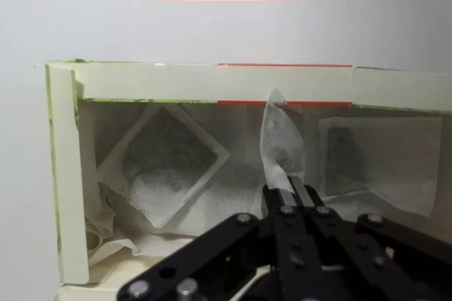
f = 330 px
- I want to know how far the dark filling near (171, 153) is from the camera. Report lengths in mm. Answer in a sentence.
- The distance from the camera to the dark filling near (171, 153) is 222 mm.
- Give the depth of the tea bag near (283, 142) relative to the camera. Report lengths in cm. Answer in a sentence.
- The distance from the camera to the tea bag near (283, 142) is 17.4 cm.
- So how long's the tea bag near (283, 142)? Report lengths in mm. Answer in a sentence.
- The longest visible dimension of the tea bag near (283, 142) is 50 mm.
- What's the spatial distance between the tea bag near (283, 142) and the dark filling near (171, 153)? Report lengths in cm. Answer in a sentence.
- The real-world distance between the tea bag near (283, 142) and the dark filling near (171, 153) is approximately 8.4 cm.
